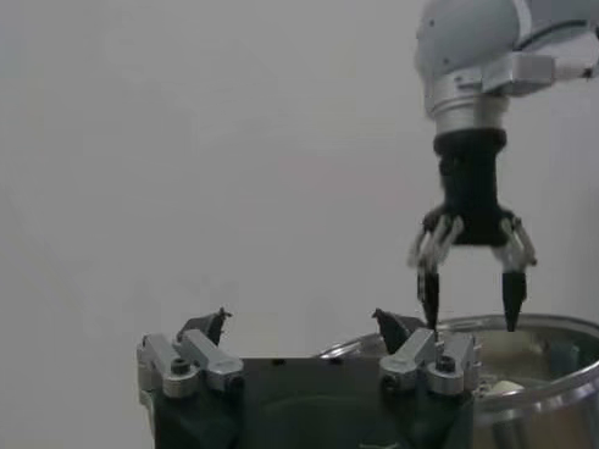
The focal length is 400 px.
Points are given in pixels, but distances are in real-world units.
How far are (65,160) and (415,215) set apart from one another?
621 millimetres

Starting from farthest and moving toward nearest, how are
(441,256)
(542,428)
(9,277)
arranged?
(9,277)
(441,256)
(542,428)

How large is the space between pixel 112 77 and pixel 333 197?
0.428 m

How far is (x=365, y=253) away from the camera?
740 mm

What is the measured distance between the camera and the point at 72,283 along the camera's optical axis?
0.621 m

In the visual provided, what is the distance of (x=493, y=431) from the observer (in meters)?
0.263

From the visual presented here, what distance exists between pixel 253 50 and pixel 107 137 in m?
0.294

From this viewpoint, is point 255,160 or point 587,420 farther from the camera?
point 255,160

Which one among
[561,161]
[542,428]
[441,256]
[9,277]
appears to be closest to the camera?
[542,428]

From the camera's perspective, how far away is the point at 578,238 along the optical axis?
871mm

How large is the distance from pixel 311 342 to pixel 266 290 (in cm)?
12.0

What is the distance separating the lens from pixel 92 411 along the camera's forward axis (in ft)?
2.013

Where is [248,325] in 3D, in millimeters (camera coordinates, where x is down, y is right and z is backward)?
(171, -88, -679)

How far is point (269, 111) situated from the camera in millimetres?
715

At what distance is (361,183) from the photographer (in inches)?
29.55

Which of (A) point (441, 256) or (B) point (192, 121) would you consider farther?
(B) point (192, 121)

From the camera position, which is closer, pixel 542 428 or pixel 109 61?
pixel 542 428

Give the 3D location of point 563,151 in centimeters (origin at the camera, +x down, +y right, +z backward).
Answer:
(-15.7, 56.9, -88.9)

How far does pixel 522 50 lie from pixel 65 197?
2.089 ft

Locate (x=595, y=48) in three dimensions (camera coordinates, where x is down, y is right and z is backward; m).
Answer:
(-0.390, 0.655, -0.914)

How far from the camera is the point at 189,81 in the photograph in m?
0.681

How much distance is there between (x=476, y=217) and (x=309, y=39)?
520 mm

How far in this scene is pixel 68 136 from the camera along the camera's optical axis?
62.9 centimetres
